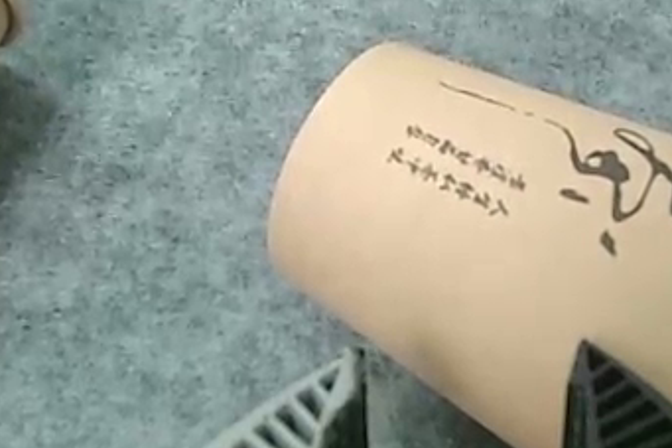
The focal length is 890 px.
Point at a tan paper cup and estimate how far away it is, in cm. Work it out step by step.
Pixel: (485, 222)
Endpoints: (493, 429), (590, 108)
Size in the image = sqrt((590 - 493)^2 + (429 - 108)^2) = 335 px
Physical size ≈ 5.7 cm
Depth = focal length * physical size / size in the image = 890 * 5.7 / 335 = 15.1 cm
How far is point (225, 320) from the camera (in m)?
0.199
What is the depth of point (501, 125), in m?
0.150
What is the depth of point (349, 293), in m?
0.157
